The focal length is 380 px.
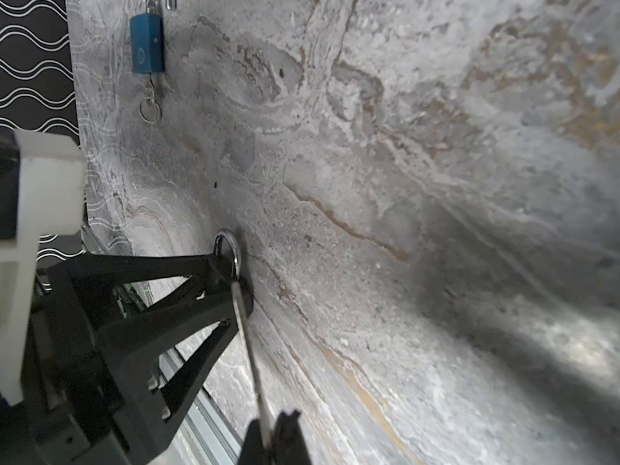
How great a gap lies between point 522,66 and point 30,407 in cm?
18.0

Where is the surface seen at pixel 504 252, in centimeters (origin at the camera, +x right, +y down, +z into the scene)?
(4.9, 0.5, 10.2)

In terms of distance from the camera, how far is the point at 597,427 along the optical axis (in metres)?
0.09

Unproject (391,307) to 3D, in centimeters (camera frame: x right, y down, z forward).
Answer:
(2.7, 2.4, 13.3)

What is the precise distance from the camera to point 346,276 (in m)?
0.15

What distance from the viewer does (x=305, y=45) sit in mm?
146

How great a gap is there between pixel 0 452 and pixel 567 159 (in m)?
0.20

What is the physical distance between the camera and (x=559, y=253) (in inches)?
3.67

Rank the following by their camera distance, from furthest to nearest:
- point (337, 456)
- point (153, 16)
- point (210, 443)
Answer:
point (210, 443), point (153, 16), point (337, 456)

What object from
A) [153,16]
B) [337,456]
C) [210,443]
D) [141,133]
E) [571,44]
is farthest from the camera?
[141,133]

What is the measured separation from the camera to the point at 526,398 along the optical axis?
10.4 centimetres

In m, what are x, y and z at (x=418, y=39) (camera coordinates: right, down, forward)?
(0.030, -0.052, 0.111)

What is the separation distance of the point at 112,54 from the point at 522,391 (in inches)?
15.84

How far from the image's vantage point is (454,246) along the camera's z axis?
0.11 m

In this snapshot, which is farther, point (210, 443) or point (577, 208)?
point (210, 443)

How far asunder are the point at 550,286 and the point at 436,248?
2.9 cm

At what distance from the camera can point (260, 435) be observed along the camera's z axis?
8.5cm

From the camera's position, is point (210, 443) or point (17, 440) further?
point (210, 443)

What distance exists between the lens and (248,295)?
0.672 ft

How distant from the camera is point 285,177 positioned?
168 millimetres

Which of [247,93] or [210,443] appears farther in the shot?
[210,443]

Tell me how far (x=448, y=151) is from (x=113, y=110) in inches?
14.59

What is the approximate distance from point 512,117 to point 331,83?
6.5cm
